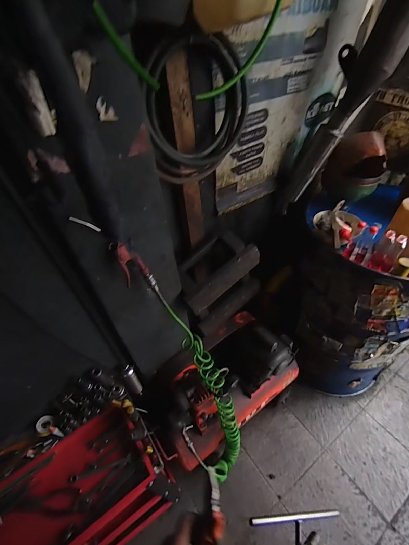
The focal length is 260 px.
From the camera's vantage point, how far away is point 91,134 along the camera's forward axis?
1.088ft

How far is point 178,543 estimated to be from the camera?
404 mm

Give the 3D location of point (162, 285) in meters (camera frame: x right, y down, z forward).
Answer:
(-0.116, 0.036, 0.729)

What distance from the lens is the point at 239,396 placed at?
1114mm

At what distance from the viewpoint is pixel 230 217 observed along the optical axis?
90.5 cm

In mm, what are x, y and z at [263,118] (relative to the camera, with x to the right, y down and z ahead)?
(166, -435, 736)

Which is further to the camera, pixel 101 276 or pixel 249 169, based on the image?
pixel 249 169

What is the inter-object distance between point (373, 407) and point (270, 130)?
1331mm

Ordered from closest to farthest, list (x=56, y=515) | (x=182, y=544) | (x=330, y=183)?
(x=182, y=544)
(x=56, y=515)
(x=330, y=183)

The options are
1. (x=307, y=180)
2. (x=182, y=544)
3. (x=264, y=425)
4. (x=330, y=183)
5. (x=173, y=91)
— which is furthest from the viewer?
(x=264, y=425)

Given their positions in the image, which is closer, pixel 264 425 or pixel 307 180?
pixel 307 180

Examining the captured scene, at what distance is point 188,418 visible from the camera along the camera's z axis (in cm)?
96.9

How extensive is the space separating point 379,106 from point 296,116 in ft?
1.64

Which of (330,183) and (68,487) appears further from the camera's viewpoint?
(330,183)

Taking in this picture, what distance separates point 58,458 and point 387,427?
4.423ft

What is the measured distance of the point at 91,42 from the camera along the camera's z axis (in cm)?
32.9

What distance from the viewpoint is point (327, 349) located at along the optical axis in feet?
3.38

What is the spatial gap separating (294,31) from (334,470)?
4.982 ft

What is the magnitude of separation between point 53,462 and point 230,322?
0.71 m

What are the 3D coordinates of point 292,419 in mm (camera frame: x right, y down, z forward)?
(416, 698, 1238)

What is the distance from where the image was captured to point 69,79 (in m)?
0.29

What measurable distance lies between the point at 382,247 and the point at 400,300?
0.611 ft

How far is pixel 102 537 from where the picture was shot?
2.477 feet
